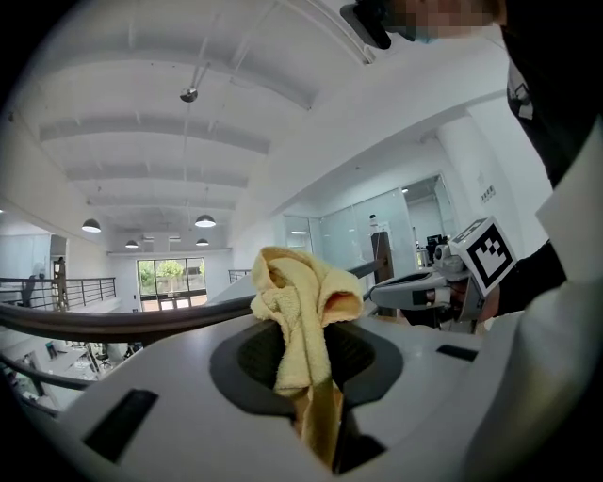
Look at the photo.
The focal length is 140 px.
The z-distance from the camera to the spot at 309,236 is 4.13 m.
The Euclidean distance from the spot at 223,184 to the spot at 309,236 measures 2.85 m.
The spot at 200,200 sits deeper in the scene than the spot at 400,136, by 2.85 m.
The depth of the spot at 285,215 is 3.77 m.
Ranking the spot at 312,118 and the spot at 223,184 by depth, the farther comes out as the spot at 223,184.
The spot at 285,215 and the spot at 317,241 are 1.21 m apart.
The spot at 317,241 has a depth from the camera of 4.20 m.
